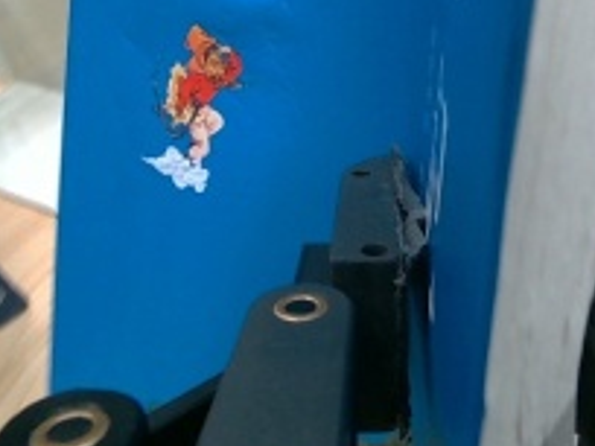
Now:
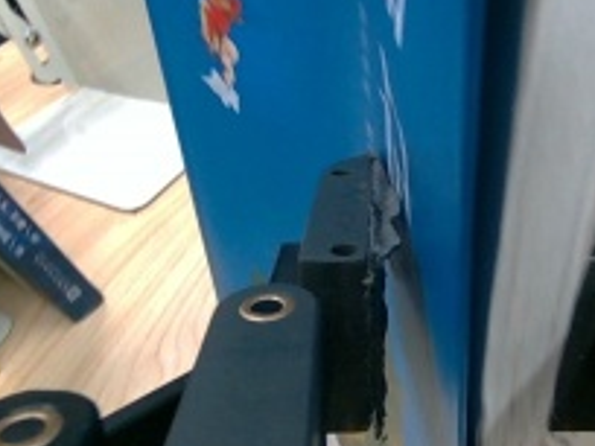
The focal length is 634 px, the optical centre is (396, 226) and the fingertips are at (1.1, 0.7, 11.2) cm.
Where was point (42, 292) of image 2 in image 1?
out of view
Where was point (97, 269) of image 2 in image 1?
[24, 273]
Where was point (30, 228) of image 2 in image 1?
out of view
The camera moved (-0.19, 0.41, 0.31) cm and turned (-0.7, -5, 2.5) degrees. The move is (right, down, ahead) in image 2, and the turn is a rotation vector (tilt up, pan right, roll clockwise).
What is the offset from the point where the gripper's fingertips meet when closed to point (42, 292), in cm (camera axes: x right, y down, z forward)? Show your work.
Match in image 1: out of view, so can't triangulate
Estimated depth: about 25.2 cm
Right of the camera: about -14.2 cm
Down from the camera: about 2.7 cm
Offset = (right, down, depth) - fingertips = (-14.2, 2.7, 25.2) - (1.1, 0.7, 11.2) = (-15.3, 2.0, 14.0) cm
Between the fingers? no
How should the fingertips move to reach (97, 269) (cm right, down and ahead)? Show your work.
Match in image 1: (24, 273)
Lens distortion: small
Corrected for the turn = (24, 273) rotated by (0.7, 5, -2.5) degrees = (97, 278)
Shift in y = 278 - 269 = 9 px, too small to triangulate
Estimated depth: about 28.8 cm
Right of the camera = (x - centre x) * depth / focal length = (97 - 396) * 28.8 / 634 = -13.6 cm
Down from the camera = (y - centre y) * depth / focal length = (269 - 226) * 28.8 / 634 = 2.0 cm
Offset = (right, down, depth) - fingertips = (-13.6, 2.0, 28.8) - (1.1, 0.7, 11.2) = (-14.7, 1.3, 17.6) cm
Between the fingers? no
